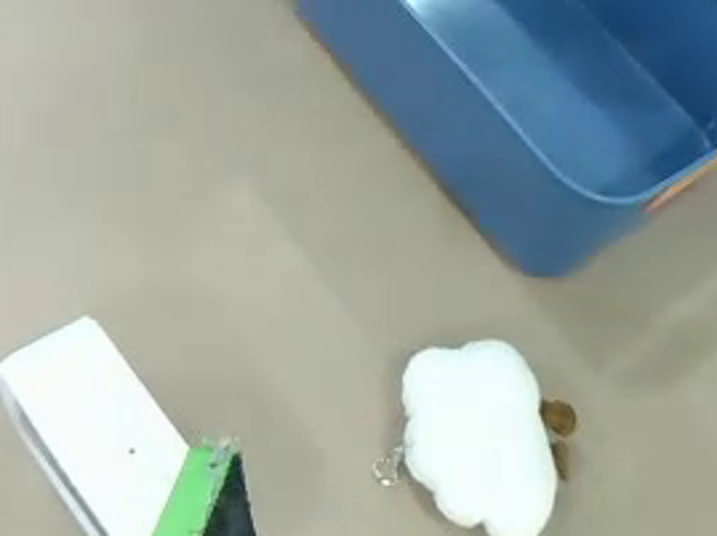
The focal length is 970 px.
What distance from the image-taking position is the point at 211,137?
1.779 ft

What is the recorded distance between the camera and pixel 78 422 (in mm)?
379

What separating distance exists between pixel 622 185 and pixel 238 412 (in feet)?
0.901

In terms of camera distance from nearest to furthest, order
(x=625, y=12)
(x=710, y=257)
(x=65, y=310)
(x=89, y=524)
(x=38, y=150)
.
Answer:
(x=89, y=524) → (x=65, y=310) → (x=38, y=150) → (x=710, y=257) → (x=625, y=12)

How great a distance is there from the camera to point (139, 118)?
53.9cm

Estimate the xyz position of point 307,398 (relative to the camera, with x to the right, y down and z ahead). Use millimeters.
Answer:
(-26, 65, 478)

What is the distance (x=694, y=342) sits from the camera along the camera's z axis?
53.7 cm

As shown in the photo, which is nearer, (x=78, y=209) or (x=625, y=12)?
(x=78, y=209)

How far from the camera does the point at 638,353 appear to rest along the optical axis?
1.727ft

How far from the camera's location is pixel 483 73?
596 mm

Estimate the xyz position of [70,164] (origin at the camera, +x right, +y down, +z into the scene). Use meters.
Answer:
(-0.160, -0.055, 0.517)

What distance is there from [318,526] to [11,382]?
15.8 centimetres

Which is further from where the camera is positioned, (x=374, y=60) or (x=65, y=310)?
(x=374, y=60)

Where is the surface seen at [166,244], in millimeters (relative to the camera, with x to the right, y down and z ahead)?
(-102, -12, 505)

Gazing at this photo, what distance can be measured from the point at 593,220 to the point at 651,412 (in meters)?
0.121

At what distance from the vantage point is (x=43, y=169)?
51.1cm

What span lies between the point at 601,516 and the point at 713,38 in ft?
1.001

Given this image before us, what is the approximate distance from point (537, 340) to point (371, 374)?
9.6cm

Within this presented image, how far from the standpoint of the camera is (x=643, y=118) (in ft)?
1.997

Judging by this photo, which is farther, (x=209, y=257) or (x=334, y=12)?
(x=334, y=12)

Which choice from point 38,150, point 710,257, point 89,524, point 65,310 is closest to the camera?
point 89,524

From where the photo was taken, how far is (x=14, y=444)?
43.9 cm

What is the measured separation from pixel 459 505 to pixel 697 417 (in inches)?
6.57
